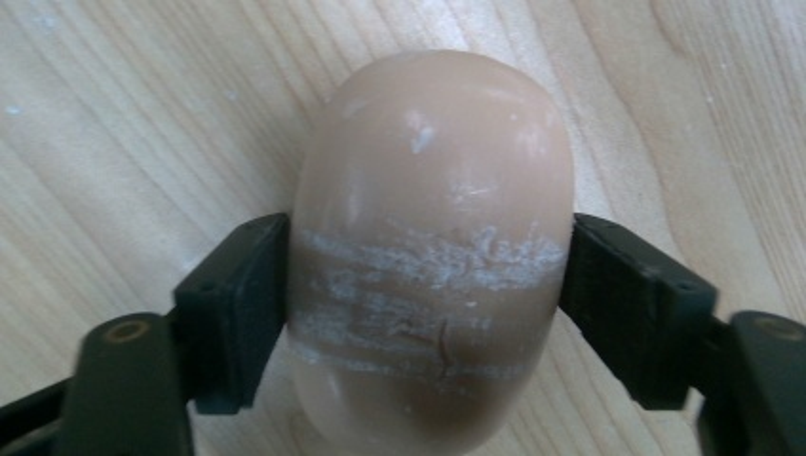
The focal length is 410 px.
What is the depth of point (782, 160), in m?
0.10
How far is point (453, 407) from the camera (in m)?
0.08
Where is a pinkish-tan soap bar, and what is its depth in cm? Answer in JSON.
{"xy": [432, 215], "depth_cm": 6.8}
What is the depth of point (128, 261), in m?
0.10
